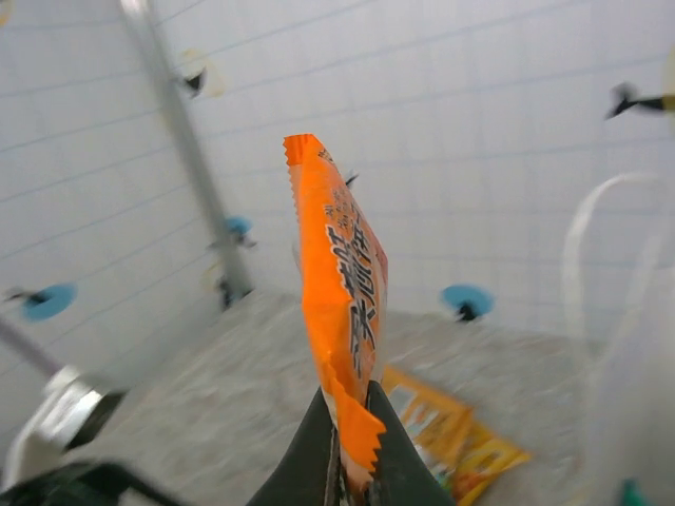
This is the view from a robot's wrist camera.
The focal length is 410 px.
Q1. From where this photo was taken, how far away is point <137, 141>, in cm? Number only.
A1. 82.2

Q2. Taking depth into account, what's the distance between point <196, 485> and point <137, 141>, in cm? Number only.
A2. 64.1

Q3. Depth estimate for point <145, 242>, please. Report lengths in cm. Number only.
A3. 84.9

Q4. Find the depth of point <586, 269>. Report lengths in cm. Number only.
A4. 57.8

Q5. How far is point <80, 298> to point <145, 242>, in cm? Number only.
A5. 16.0

